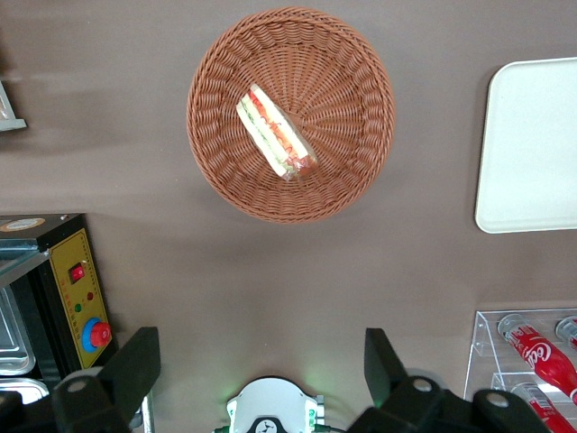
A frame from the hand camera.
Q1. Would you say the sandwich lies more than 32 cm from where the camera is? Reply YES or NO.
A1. YES

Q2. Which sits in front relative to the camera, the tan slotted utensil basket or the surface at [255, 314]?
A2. not found

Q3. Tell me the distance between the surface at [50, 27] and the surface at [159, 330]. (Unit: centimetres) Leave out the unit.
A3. 53.3

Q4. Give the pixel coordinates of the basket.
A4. [348, 177]

